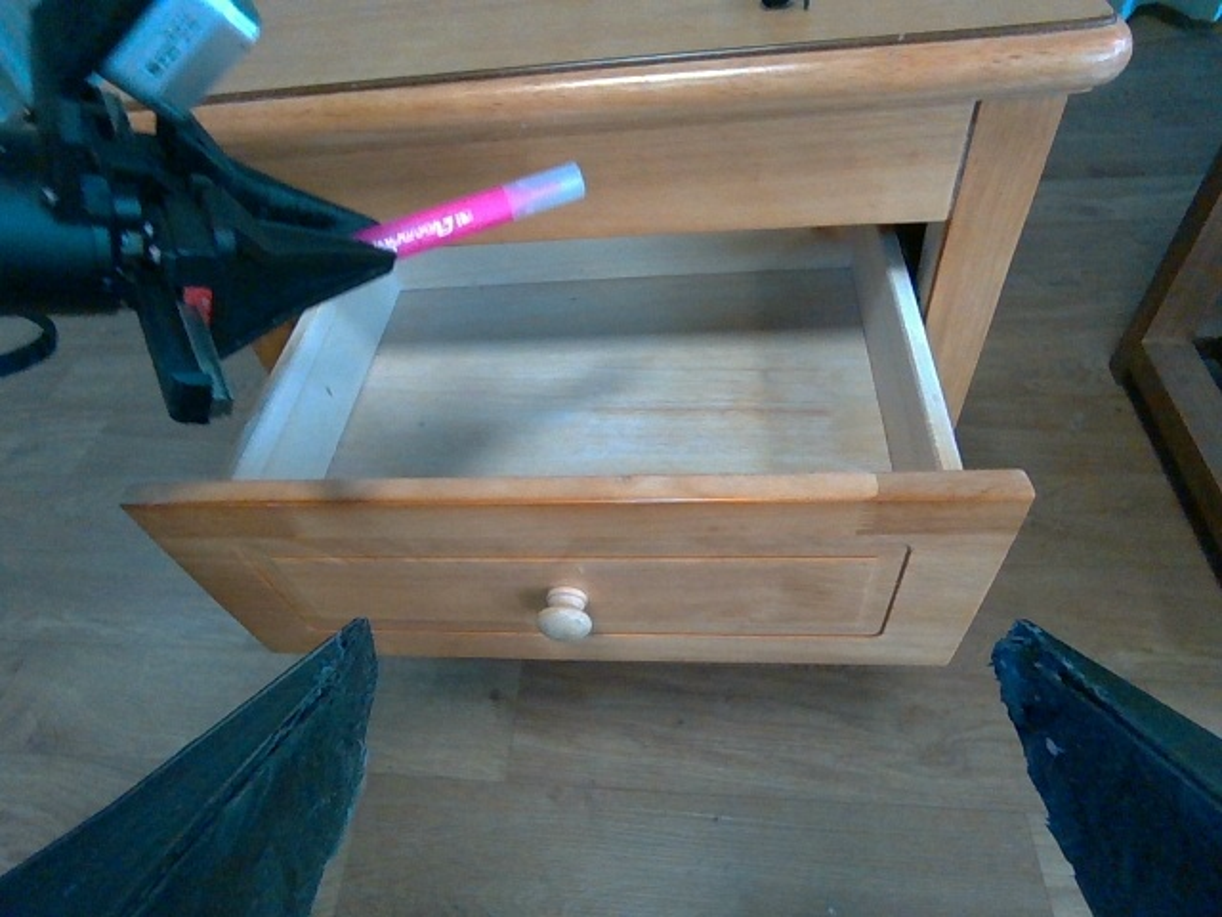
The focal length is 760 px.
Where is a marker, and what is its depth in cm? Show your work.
Position in the image: (478, 209)
Edges: (381, 245), (582, 178)
Apparent size = sqrt((582 - 381)^2 + (245 - 178)^2) = 212 px
Real size: about 8.3 cm
Distance = focal length * real size / apparent size = 760 * 8.3 / 212 = 29.8 cm
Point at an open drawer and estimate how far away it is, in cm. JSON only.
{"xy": [573, 535], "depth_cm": 31.5}
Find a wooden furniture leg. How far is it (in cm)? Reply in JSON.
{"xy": [1165, 363], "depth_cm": 74.2}
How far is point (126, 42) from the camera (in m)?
0.226
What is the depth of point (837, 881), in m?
0.553
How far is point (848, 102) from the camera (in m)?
0.327
